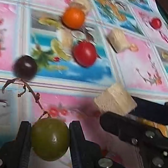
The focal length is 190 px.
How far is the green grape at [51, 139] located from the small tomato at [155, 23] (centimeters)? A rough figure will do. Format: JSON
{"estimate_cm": 46}
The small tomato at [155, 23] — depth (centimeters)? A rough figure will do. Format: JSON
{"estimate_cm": 46}
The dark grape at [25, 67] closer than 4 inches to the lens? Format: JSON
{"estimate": false}
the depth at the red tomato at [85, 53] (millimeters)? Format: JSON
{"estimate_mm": 239}
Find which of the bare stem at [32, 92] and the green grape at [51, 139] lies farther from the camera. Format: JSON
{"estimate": "bare stem"}
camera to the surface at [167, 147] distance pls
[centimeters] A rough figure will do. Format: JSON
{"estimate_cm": 11}
